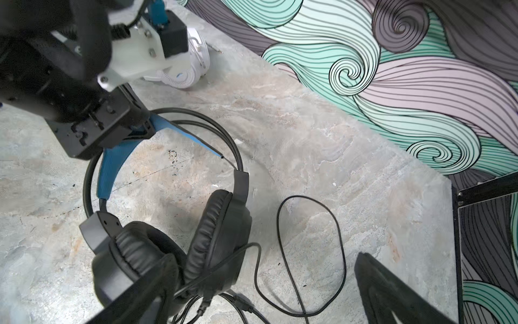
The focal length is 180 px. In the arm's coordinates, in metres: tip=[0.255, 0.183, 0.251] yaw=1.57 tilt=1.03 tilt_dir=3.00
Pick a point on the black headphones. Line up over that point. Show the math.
Black headphones: pixel (130, 249)
Where the gripper would land: (238, 270)
Offset right in the picture ~ -0.102 m
Offset up in the picture ~ 0.015 m
Picture right, in the arm's axes = (cos(yaw), sin(yaw)) = (cos(1.57), sin(1.57)) = (0.001, 1.000)
Picture up, in the arm's axes = (-sin(yaw), cos(yaw)) = (-1.000, 0.001)
Move = offset right * picture right + offset up * picture up = -0.102 * (0.001, 1.000) + 0.015 * (-1.000, 0.001) = (-0.015, -0.102) m
Goal = tip + move = (0.255, 0.183) + (-0.015, -0.102) = (0.240, 0.081) m
Distance to move = sqrt((-0.015)**2 + (-0.102)**2) = 0.103 m
Lined up before moving (within 0.02 m)? 0.103 >= 0.02, so no
